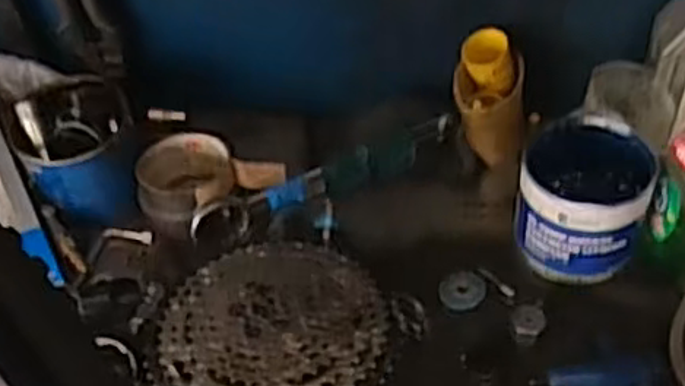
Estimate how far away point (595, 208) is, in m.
0.70
